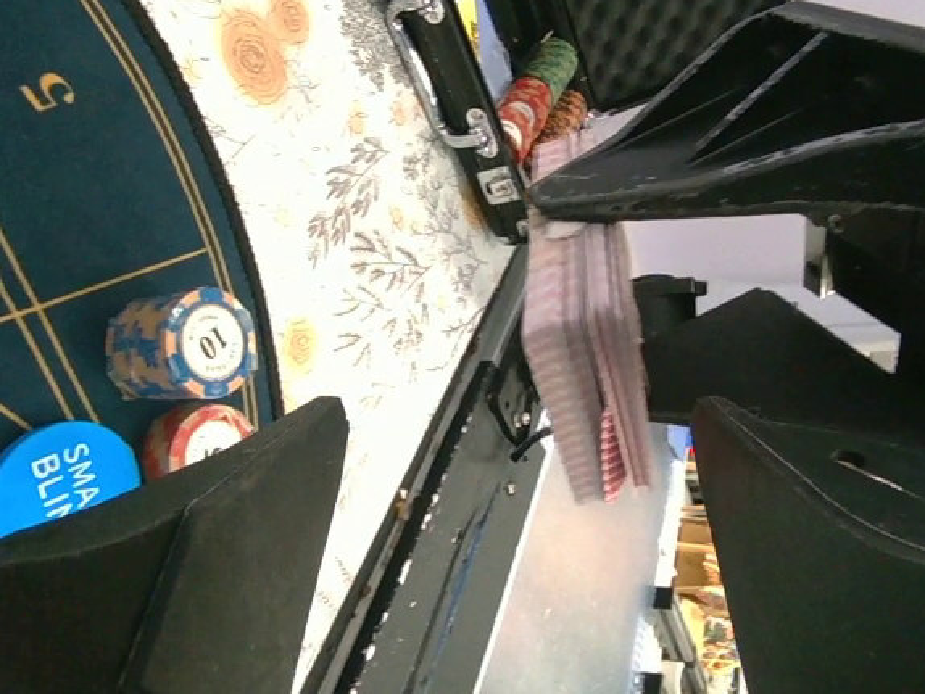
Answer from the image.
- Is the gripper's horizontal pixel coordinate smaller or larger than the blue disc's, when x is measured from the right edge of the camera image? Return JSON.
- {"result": "smaller"}
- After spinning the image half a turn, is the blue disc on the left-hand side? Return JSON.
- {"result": "no"}
